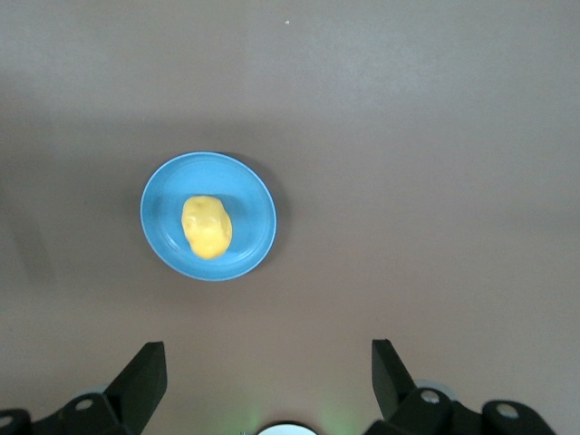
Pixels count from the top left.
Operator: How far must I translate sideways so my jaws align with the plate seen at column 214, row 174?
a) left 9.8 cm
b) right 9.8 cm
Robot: a)
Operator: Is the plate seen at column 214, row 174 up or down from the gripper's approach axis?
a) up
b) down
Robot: a)
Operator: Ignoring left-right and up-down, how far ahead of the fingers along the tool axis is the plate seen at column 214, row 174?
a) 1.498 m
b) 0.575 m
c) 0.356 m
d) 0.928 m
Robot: c)
